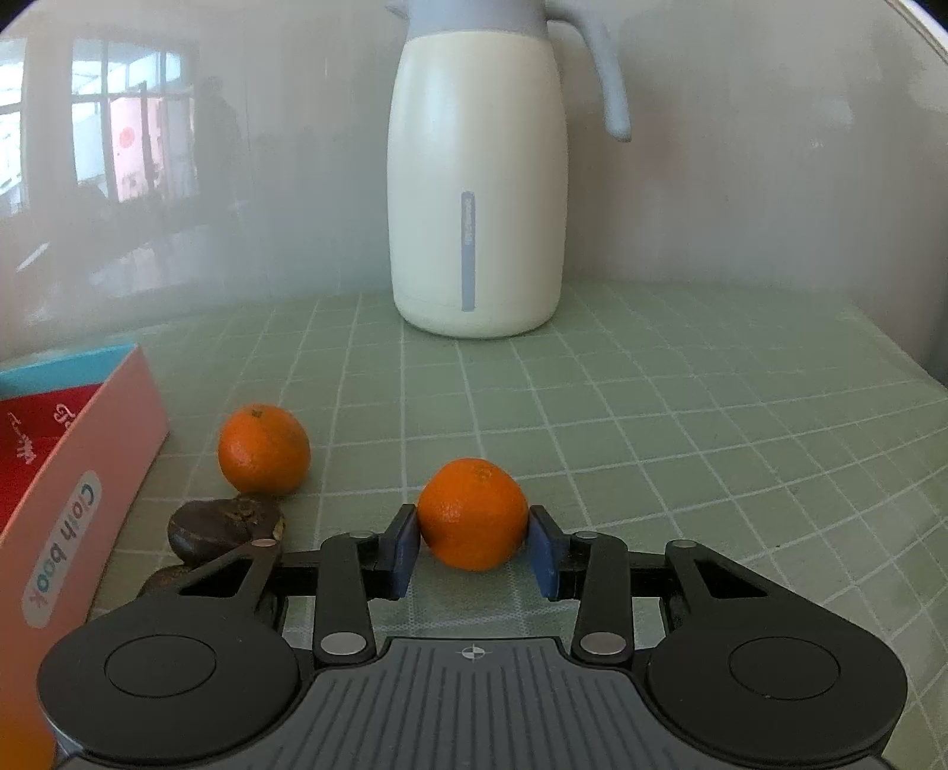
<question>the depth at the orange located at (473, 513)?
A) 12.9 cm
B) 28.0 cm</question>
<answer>A</answer>
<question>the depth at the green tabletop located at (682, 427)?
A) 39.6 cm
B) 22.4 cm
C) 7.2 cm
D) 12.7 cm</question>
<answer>B</answer>
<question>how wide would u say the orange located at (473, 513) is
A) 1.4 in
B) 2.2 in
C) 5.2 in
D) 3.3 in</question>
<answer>A</answer>
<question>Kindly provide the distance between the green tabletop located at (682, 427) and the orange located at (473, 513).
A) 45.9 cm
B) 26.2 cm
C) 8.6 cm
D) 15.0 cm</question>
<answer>D</answer>
